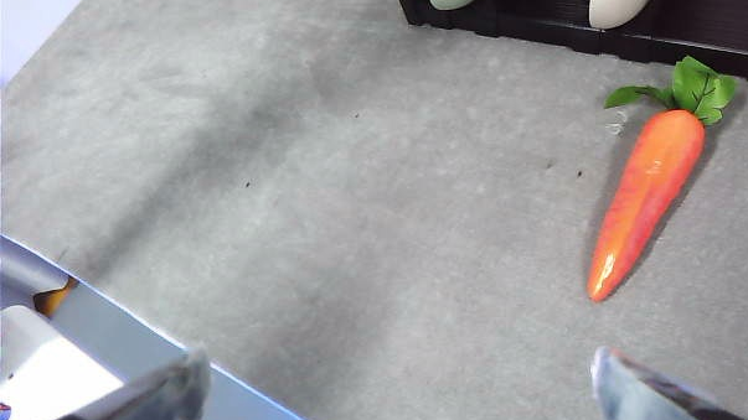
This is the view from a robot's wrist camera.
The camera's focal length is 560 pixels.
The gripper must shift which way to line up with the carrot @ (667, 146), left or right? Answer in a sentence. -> For the carrot @ (667, 146), it's right.
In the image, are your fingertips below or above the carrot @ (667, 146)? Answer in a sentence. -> The fingertips appear below the carrot @ (667, 146) in the image.
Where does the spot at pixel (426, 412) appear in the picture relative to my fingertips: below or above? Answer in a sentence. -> The spot at pixel (426, 412) appears below the fingertips in the picture.
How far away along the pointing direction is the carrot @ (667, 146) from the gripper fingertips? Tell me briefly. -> Around 252mm forward.
